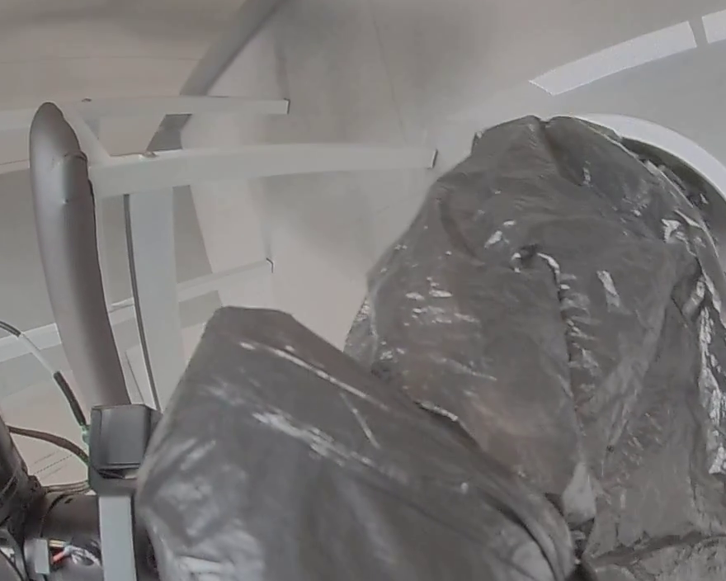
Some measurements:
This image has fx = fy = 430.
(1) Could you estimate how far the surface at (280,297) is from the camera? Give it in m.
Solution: 0.977 m
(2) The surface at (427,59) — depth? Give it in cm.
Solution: 56.6 cm
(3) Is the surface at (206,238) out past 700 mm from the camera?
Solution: yes
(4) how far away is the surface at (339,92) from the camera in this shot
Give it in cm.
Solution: 70.8 cm
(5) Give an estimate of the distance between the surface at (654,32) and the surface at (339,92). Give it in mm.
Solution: 496 mm
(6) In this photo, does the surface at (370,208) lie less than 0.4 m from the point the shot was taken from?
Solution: no
